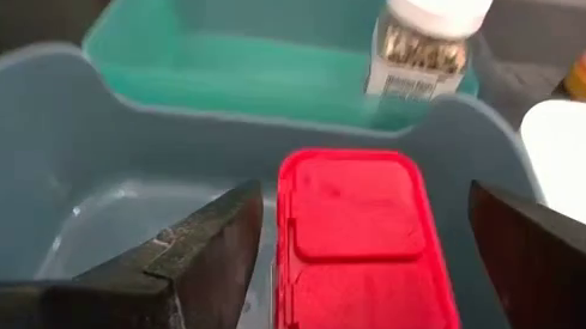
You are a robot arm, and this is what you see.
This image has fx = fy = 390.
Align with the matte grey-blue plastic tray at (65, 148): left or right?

Left.

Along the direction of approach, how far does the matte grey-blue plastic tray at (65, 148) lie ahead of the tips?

Approx. 6 cm.

